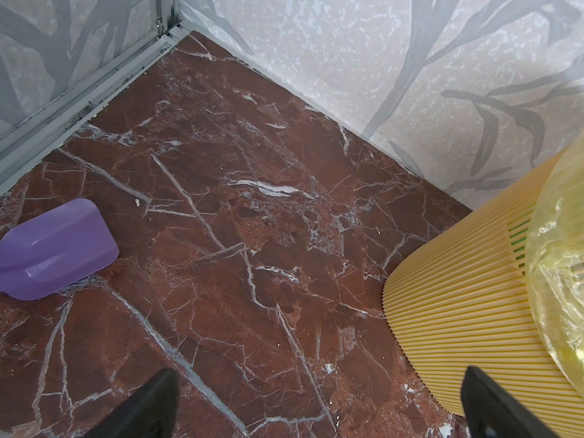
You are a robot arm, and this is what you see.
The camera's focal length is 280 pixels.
What is the projected distance from the fingertips to the purple scoop located at [60, 246] along the approach direction, in centimetres? Digits only. Answer: 16.4
How far to the left or right of where the gripper is pointing is the purple scoop located at [60, 246], in centimetres? Answer: left by 23.3
